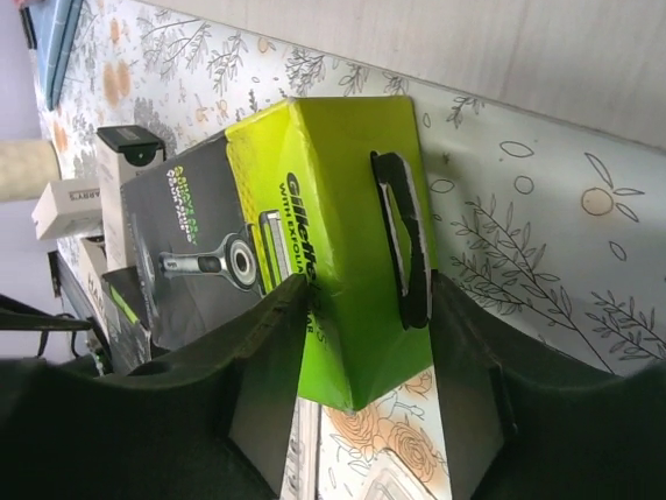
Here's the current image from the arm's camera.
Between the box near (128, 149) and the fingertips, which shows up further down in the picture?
The fingertips
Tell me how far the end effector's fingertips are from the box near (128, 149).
26.1 cm
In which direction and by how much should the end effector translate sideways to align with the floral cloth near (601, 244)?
Right 6.6 cm
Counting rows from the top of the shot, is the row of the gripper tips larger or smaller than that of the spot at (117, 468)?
Smaller
